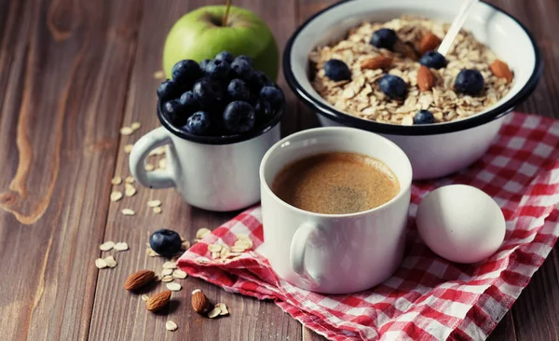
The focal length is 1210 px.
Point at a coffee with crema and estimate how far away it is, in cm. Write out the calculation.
Position in the image: (336, 184)
Endpoints: (272, 184), (399, 183)
Size in the image = √((399 − 272)² + (184 − 183)²) = 127 px
Actual size ≈ 7.4 cm
Depth = focal length × actual size ÷ size in the image = 1210 × 7.4 ÷ 127 = 70.5 cm
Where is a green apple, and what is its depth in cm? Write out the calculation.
Position in the image: (220, 38)
Endpoints: (167, 35), (275, 42)
Size in the image = √((275 − 167)² + (42 − 35)²) = 108 px
Actual size ≈ 7.2 cm
Depth = focal length × actual size ÷ size in the image = 1210 × 7.2 ÷ 108 = 80.7 cm
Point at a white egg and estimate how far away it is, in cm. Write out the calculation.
Position in the image: (460, 224)
Endpoints: (417, 209), (503, 238)
Size in the image = √((503 − 417)² + (238 − 209)²) = 91 px
Actual size ≈ 5.2 cm
Depth = focal length × actual size ÷ size in the image = 1210 × 5.2 ÷ 91 = 69.1 cm
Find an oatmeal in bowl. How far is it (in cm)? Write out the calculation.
Position in the image: (408, 72)
Endpoints: (311, 68), (512, 79)
Size in the image = √((512 − 311)² + (79 − 68)²) = 201 px
Actual size ≈ 13.1 cm
Depth = focal length × actual size ÷ size in the image = 1210 × 13.1 ÷ 201 = 78.9 cm
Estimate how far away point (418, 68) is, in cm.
79.2
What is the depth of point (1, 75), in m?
0.88
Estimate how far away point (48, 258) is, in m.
0.73
